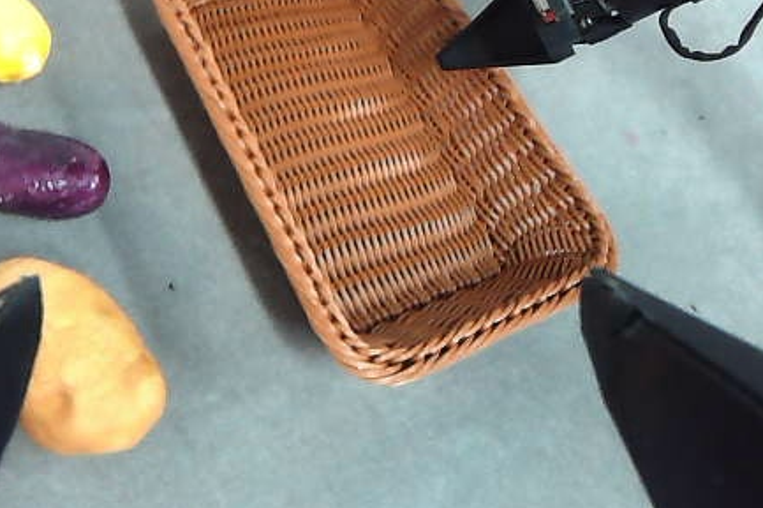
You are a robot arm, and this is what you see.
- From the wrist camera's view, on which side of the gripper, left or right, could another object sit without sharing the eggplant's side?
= right
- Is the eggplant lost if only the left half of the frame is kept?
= no
